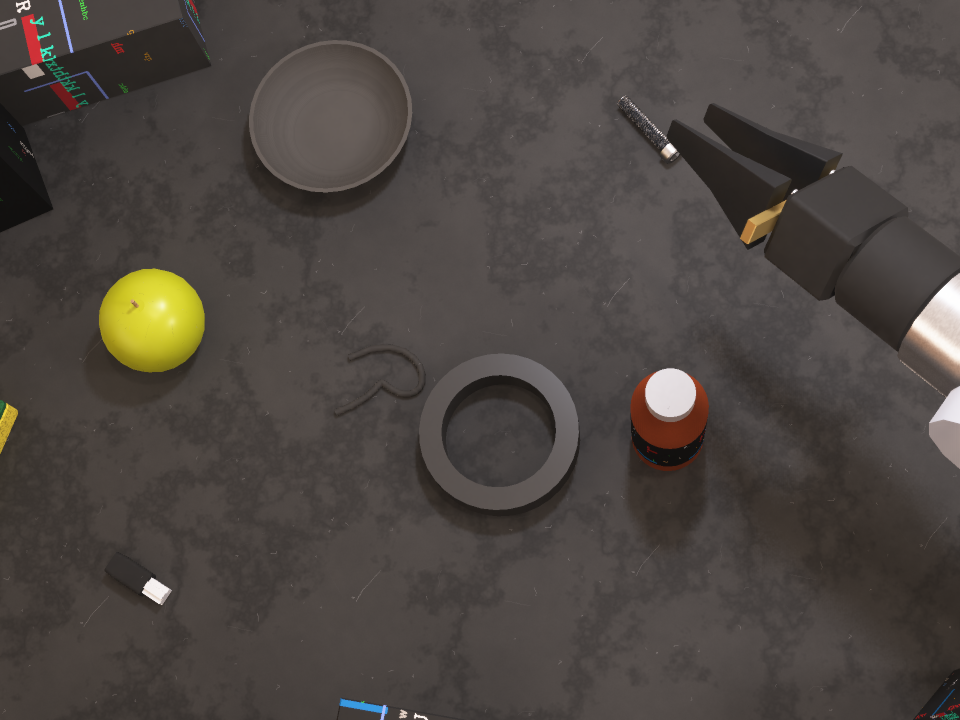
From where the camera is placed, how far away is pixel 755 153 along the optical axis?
33.34 inches

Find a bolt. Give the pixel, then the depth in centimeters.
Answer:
(649, 130), 106.1 centimeters

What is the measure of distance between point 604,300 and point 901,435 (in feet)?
0.712

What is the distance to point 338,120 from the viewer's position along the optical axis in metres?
1.096

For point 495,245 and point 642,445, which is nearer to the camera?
point 642,445

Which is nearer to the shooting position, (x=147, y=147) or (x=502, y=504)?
(x=502, y=504)

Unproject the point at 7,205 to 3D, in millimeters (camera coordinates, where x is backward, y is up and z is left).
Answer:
(-1073, 109, 335)

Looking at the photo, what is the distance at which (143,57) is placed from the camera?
108.5 centimetres

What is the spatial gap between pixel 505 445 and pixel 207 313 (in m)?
0.234

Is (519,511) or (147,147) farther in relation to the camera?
(147,147)

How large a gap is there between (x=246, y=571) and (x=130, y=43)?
378 millimetres

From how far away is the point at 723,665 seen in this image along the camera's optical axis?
96.7cm

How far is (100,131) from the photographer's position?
111.8 cm

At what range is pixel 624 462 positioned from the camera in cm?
101.0

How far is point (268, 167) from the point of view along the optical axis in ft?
3.490

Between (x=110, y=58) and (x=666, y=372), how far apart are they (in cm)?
46.6

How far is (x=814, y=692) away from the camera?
3.140 ft

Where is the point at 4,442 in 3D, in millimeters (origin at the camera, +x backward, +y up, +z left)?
(-1055, -58, 332)
